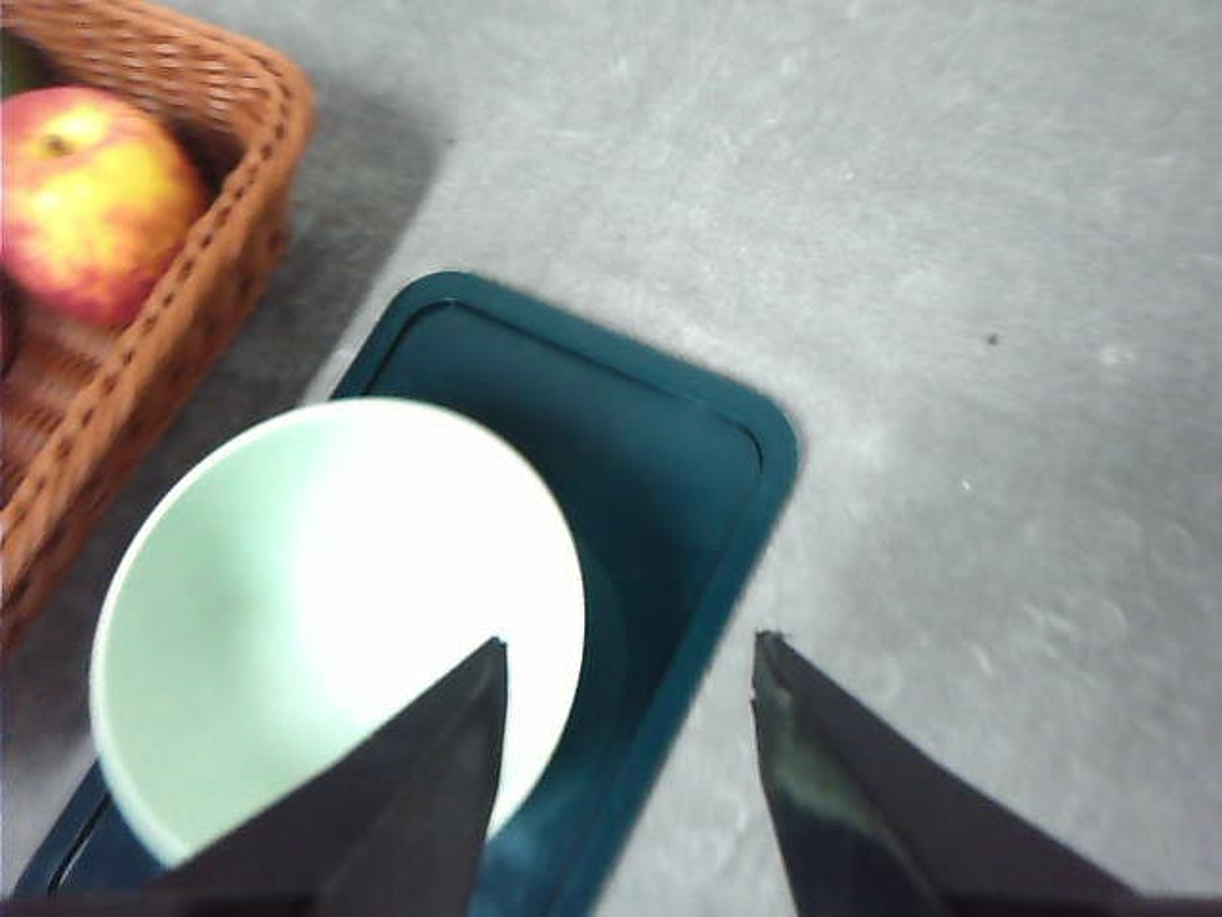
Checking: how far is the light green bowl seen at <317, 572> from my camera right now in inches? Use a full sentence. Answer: From where the picture was taken, the light green bowl seen at <317, 572> is about 11.1 inches away.
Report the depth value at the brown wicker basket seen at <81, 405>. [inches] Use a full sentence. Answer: The brown wicker basket seen at <81, 405> is at a depth of 10.0 inches.
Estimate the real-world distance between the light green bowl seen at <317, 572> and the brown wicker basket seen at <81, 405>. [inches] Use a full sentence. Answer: As the crow flies, the light green bowl seen at <317, 572> to the brown wicker basket seen at <81, 405> is 3.3 inches.
